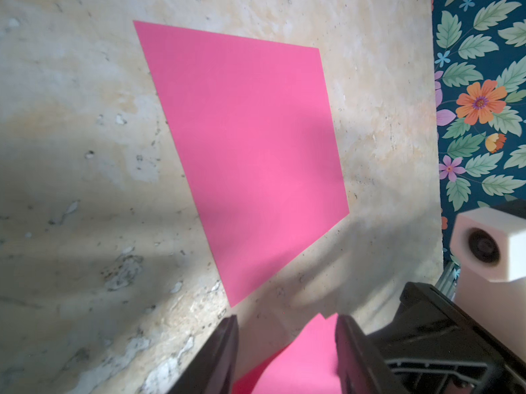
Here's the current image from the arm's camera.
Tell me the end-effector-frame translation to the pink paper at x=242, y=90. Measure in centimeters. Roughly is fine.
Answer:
left by 3, then up by 8, then forward by 9
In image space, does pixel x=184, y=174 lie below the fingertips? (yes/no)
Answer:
no
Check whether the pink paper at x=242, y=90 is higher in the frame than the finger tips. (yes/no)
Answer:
yes
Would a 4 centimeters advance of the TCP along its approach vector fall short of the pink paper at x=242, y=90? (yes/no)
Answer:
yes
